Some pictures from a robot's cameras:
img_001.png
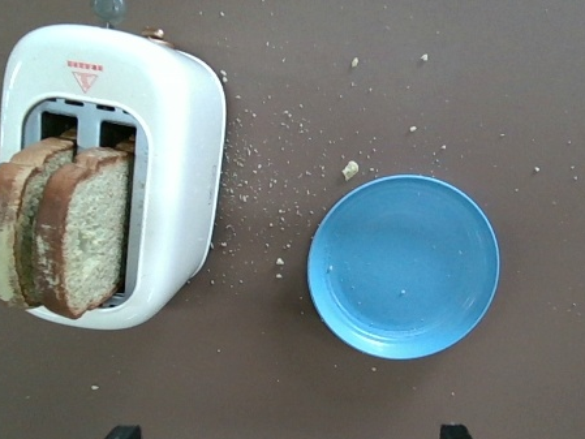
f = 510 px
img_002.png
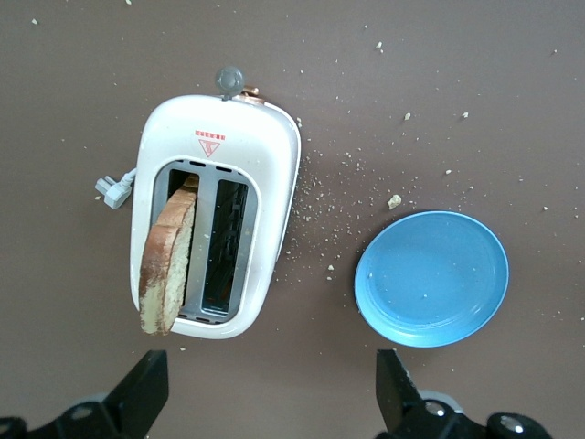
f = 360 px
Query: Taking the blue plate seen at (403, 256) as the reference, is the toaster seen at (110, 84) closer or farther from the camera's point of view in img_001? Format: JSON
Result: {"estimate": "closer"}
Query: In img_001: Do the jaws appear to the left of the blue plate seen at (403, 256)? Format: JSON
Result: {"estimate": true}
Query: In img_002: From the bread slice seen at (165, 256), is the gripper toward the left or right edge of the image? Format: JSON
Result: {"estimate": "right"}
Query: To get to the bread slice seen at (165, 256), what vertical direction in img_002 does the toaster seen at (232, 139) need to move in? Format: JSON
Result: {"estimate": "down"}
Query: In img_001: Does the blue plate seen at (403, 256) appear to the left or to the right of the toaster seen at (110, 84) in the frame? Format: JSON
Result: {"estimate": "right"}
